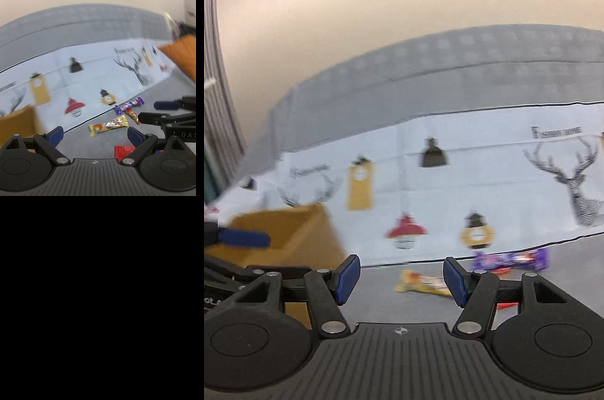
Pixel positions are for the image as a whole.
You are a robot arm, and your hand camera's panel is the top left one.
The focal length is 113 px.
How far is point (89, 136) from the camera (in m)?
0.33
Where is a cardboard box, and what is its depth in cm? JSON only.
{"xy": [7, 128], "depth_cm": 24.2}
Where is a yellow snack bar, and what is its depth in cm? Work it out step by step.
Location: (108, 125)
Opposite edges: (89, 131), (126, 119)
Size in the image = sqrt((126 - 89)**2 + (131 - 119)**2) = 39 px
True size ~ 12.5 cm
Depth = focal length * true size / size in the image = 113 * 12.5 / 39 = 36.2 cm
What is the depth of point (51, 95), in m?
0.38
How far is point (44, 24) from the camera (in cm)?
38.4
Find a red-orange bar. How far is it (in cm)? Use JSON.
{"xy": [132, 115], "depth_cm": 37.1}
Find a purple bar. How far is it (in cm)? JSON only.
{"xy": [129, 105], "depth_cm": 39.4}
